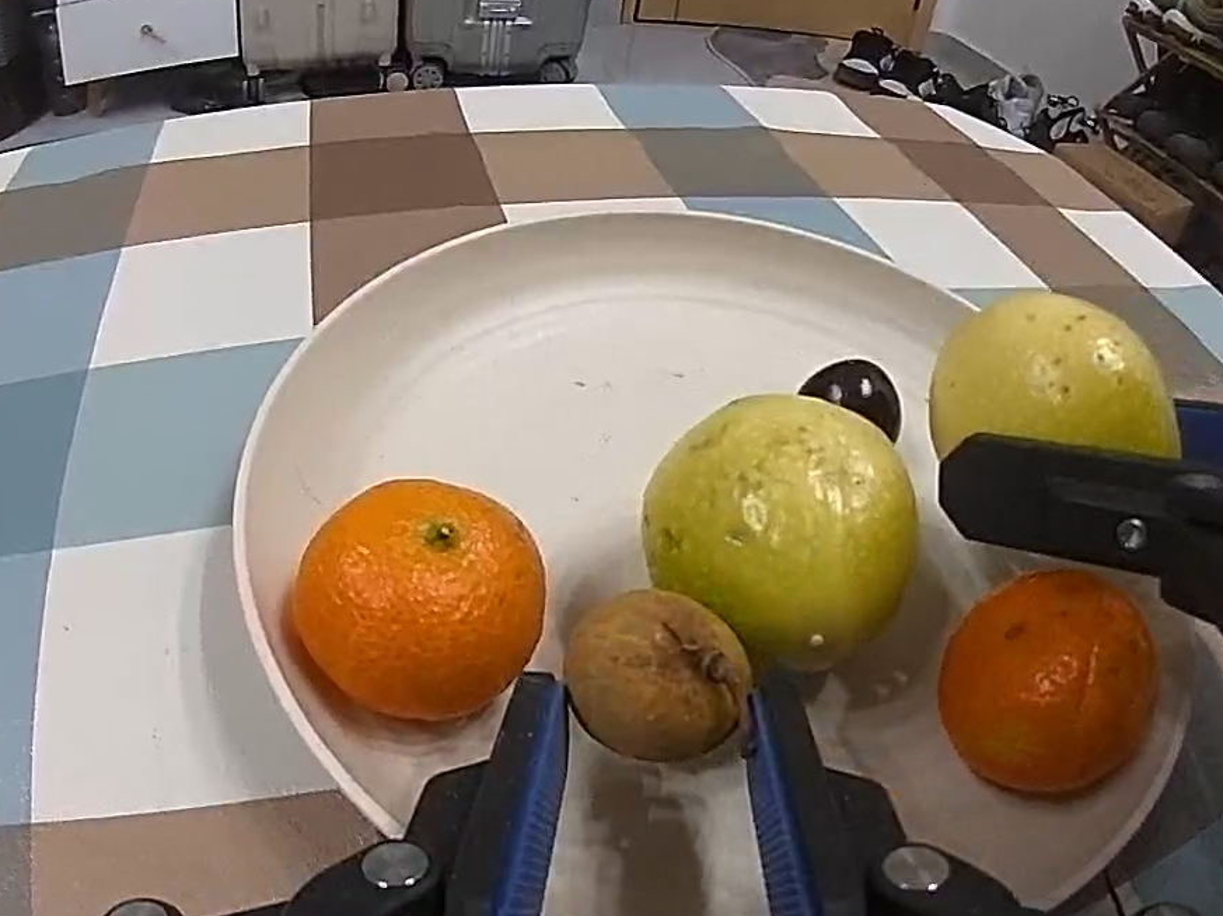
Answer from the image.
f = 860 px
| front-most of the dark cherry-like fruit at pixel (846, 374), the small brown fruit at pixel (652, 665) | small brown fruit |
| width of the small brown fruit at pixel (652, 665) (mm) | 27 |
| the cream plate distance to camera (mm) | 241 |
